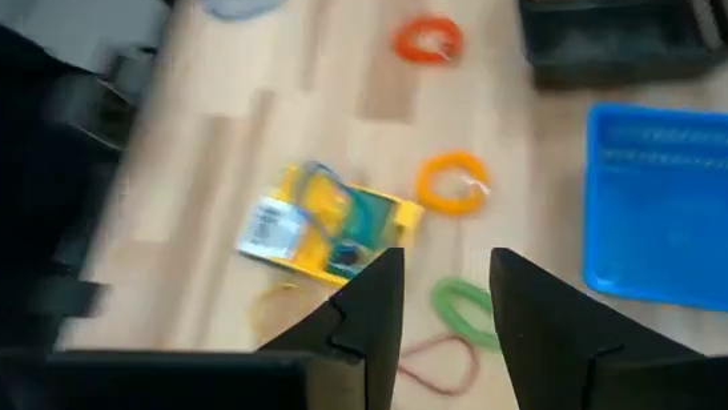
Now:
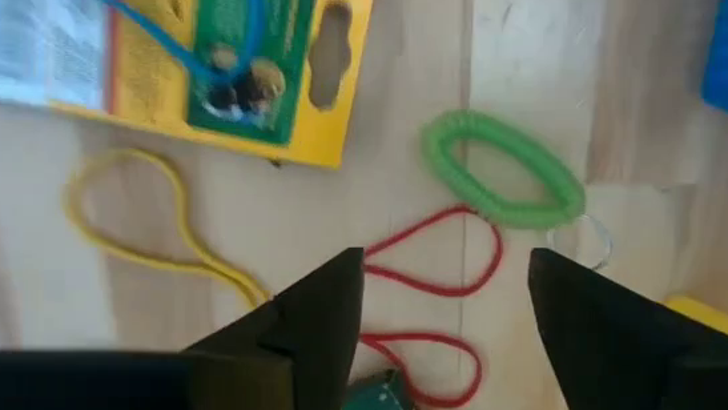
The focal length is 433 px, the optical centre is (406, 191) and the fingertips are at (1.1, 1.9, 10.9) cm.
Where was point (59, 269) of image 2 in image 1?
[232, 346]
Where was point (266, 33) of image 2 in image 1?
[366, 235]
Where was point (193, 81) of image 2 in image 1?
[329, 251]
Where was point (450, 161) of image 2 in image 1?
[448, 305]
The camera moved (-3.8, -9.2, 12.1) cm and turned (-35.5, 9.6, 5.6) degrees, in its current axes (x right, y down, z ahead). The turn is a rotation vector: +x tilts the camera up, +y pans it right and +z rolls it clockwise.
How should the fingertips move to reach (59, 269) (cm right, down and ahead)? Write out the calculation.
Match in image 1: (232, 346)
Lens distortion: small
With the camera's turn undone = (232, 346) rotated by (35.5, -9.6, -5.6) degrees = (151, 91)
Parallax in y = 91 - 269 = -178 px
Pixels from centre = 91 - 191 = -100 px
Depth = (focal length * move down - pixels from centre * move ahead) / parallax = (433 * (-9.2) - (-100) * 12.1) / (-178) = (-3983.6 - (-1210)) / (-178) = -2773.6 / (-178) = 15.6 cm
Right of the camera ~ -12.7 cm
Down from the camera ~ 2.9 cm
Offset = (right, down, depth) - fingertips = (-12.7, 2.9, 15.6) - (1.1, 1.9, 10.9) = (-13.8, 1.0, 4.7) cm
Would closing now pinch that exact spot? no
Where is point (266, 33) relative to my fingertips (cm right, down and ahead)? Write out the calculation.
Match in image 1: (366, 235)
Lens distortion: small
With the camera's turn undone = (366, 235) rotated by (35.5, -9.6, -5.6) degrees = (267, -51)
Parallax in y = -51 - 33 = -84 px
Pixels from centre = -51 - 191 = -242 px
Depth = (focal length * move down - pixels from centre * move ahead) / parallax = (433 * (-9.2) - (-242) * 12.1) / (-84) = (-3983.6 - (-2928.2)) / (-84) = -1055.4 / (-84) = 12.6 cm
Right of the camera = (x - centre x) * depth / focal length = (266 - 406) * 12.6 / 433 = -4.1 cm
Down from the camera = (y - centre y) * depth / focal length = (33 - 191) * 12.6 / 433 = -4.6 cm
Offset = (right, down, depth) - fingertips = (-4.1, -4.6, 12.6) - (1.1, 1.9, 10.9) = (-5.2, -6.5, 1.7) cm
Would closing now pinch that exact spot? no
